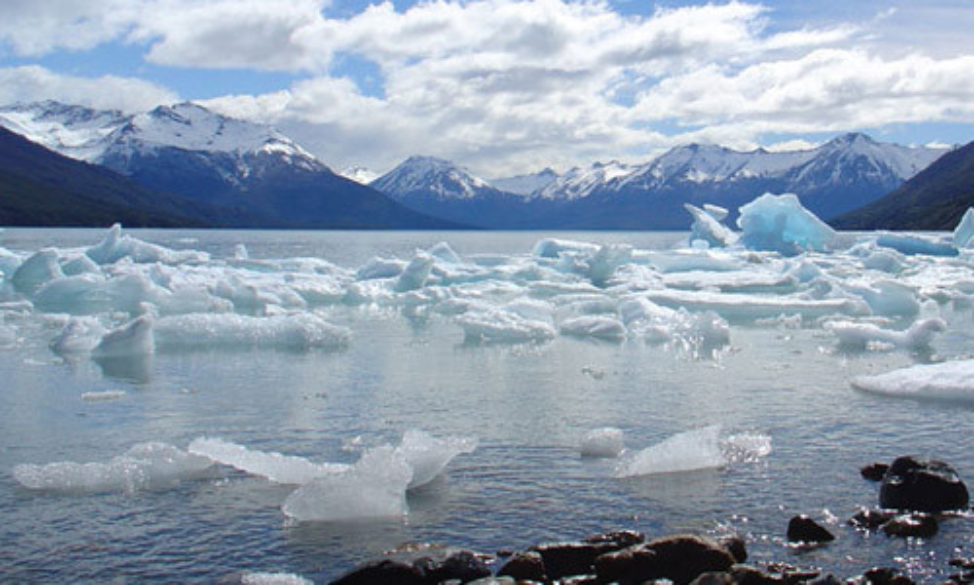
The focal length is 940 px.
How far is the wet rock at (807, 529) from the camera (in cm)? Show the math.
Endpoints: (786, 531), (835, 537)
Physical span ≈ 36.0 cm
Span in pixels = √((835 − 786)² + (537 − 531)²) = 49 px
Depth = focal length × physical span ÷ span in pixels = 940 × 36.0 ÷ 49 = 690.6 cm
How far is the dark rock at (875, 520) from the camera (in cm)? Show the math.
Endpoints: (851, 517), (893, 517)
Physical span ≈ 33.2 cm
Span in pixels = 893 − 851 = 42 px
Depth = focal length × physical span ÷ span in pixels = 940 × 33.2 ÷ 42 = 743.0 cm
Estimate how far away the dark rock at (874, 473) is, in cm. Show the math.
Endpoints: (859, 471), (887, 471)
Physical span ≈ 25.3 cm
Span in pixels = 887 − 859 = 28 px
Depth = focal length × physical span ÷ span in pixels = 940 × 25.3 ÷ 28 = 849.4 cm
